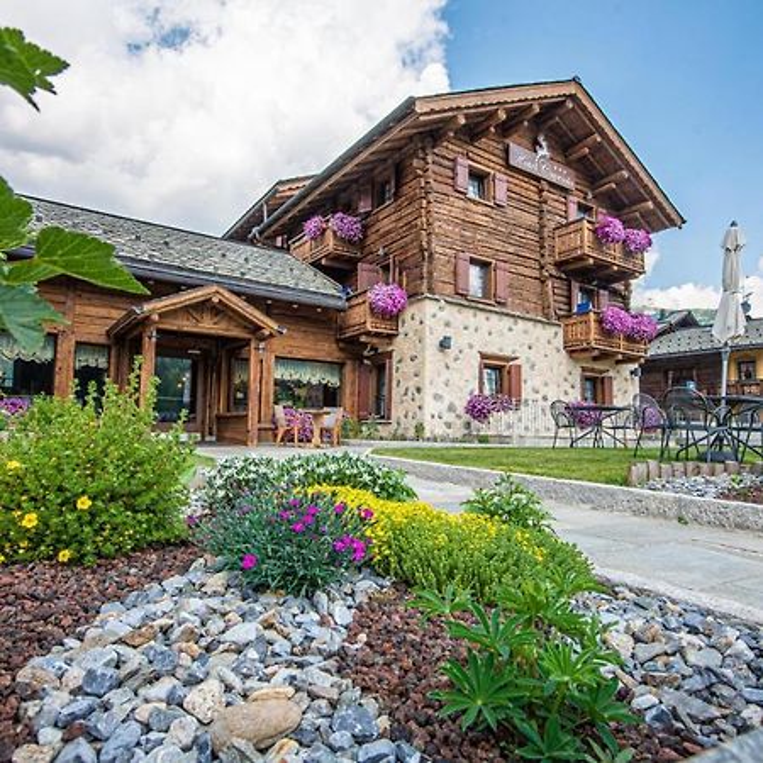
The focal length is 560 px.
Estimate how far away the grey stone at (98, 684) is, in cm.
160.6
